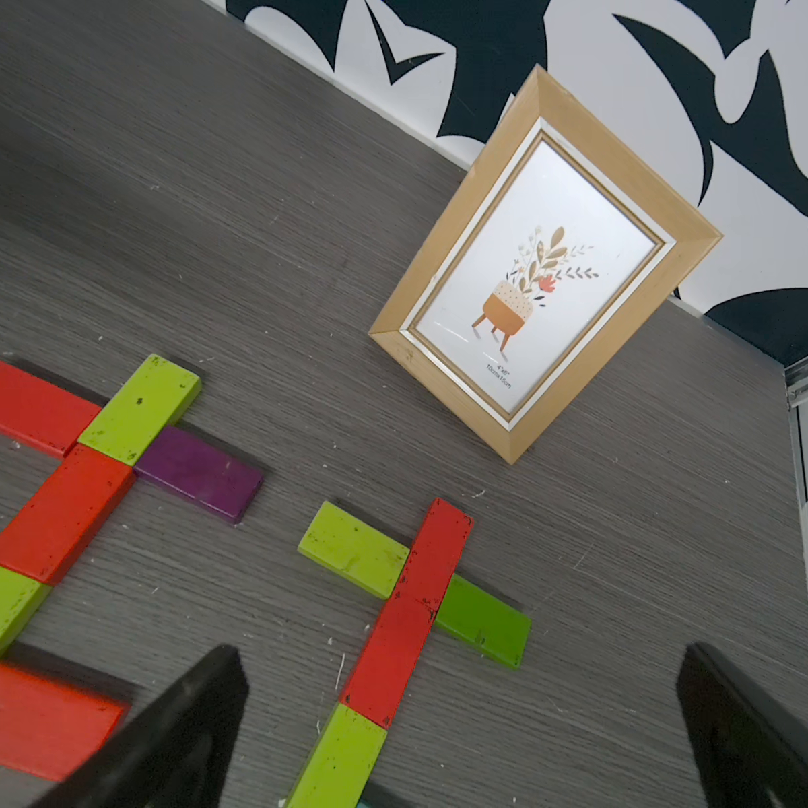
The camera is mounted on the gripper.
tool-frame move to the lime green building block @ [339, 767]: 0.06 meters left, 0.16 meters down, 0.06 meters forward.
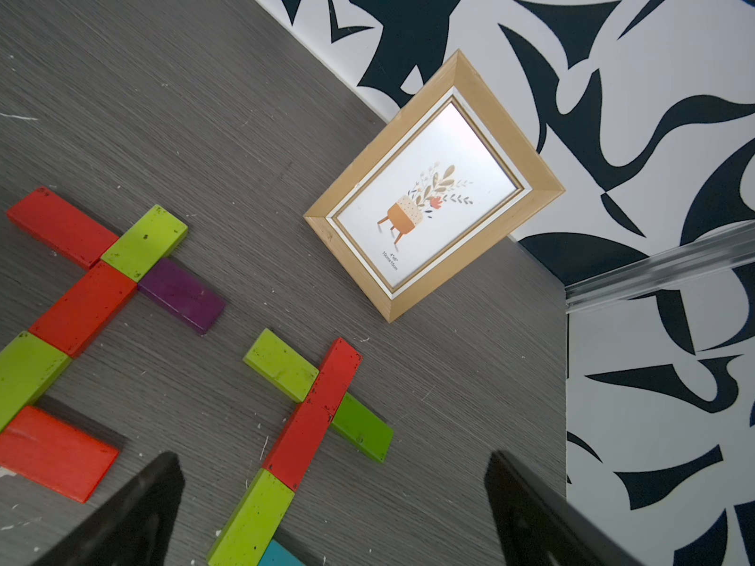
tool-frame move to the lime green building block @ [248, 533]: 0.06 meters left, 0.15 meters down, 0.06 meters forward.
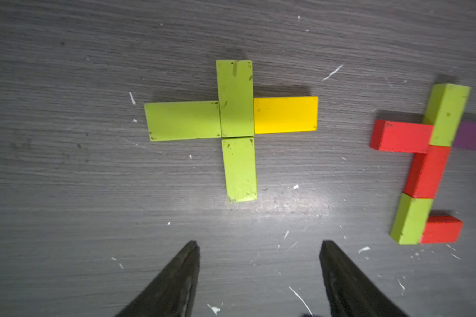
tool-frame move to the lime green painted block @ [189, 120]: 0.06 meters left, 0.04 meters up, 0.09 meters forward.
